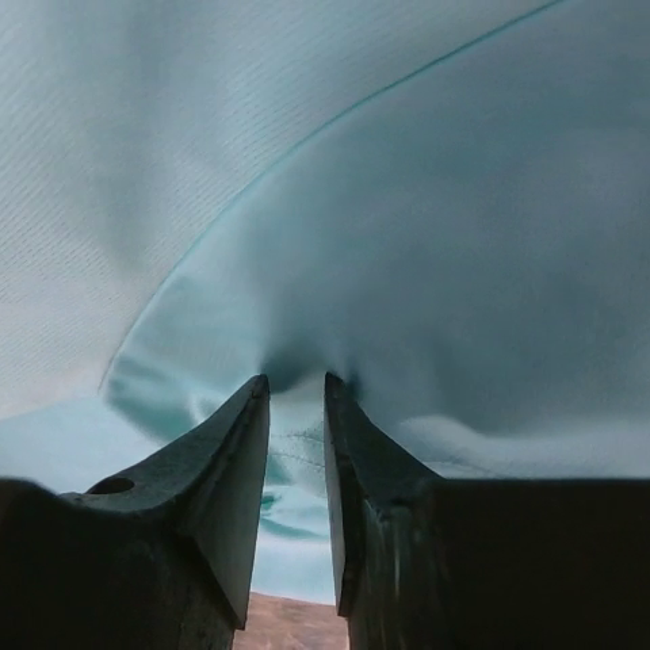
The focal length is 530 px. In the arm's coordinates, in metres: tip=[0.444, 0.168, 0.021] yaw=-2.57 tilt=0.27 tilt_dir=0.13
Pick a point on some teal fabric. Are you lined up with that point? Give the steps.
Teal fabric: at (480, 203)
Going straight down, the gripper lands at: (299, 376)
Offset right in the image: about 0.038 m
Offset up in the image: about 0.057 m
Image right, in the arm's axes = (cos(yaw), sin(yaw)) = (cos(-2.57), sin(-2.57)) = (-0.841, -0.541)
Image up, in the arm's axes = (-sin(yaw), cos(yaw)) = (0.541, -0.841)
Move = offset right * image right + offset up * image up = 0.038 * (-0.841, -0.541) + 0.057 * (0.541, -0.841) = (-0.001, -0.068) m
New position = tip + move = (0.444, 0.168) + (-0.001, -0.068) = (0.443, 0.100) m
Distance to move = sqrt((-0.001)^2 + (-0.068)^2) = 0.068 m
Lined up (within 0.02 m)? 0.068 >= 0.02, so no
